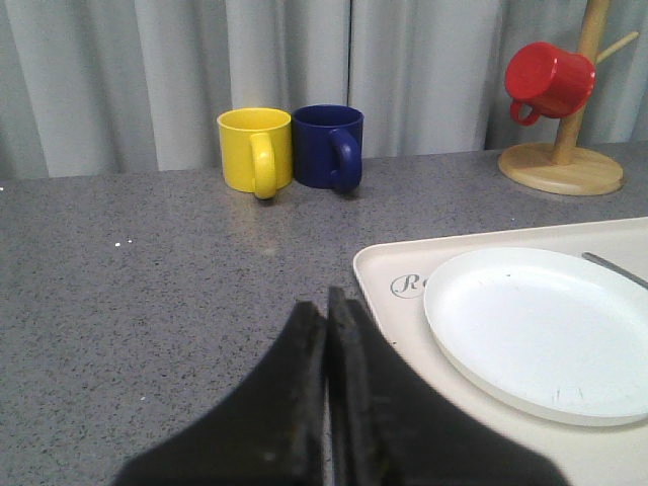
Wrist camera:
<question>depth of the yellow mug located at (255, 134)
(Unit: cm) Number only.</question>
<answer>56.2</answer>
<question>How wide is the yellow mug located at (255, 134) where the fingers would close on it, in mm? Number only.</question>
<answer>84</answer>
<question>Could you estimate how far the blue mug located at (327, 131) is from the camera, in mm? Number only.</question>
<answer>571</answer>
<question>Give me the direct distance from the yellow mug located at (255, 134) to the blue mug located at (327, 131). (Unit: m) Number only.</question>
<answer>0.082</answer>
